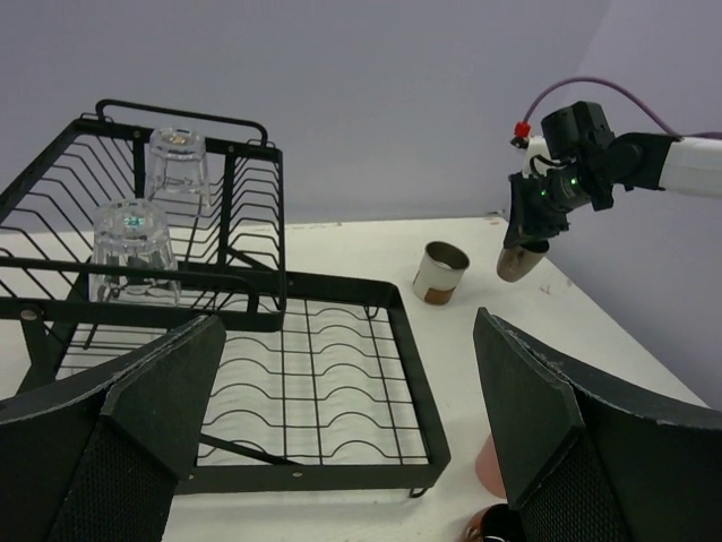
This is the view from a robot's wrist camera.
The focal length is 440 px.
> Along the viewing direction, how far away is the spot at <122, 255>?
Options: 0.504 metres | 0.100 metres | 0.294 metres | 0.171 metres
0.294 metres
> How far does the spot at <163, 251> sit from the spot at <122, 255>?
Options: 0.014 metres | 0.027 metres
0.027 metres
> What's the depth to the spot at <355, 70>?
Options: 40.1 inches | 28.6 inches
28.6 inches
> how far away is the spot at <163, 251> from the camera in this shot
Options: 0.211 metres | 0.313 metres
0.313 metres
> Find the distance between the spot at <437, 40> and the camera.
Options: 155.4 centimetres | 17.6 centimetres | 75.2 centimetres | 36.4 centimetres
75.2 centimetres
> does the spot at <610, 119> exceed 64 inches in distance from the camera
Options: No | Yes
No
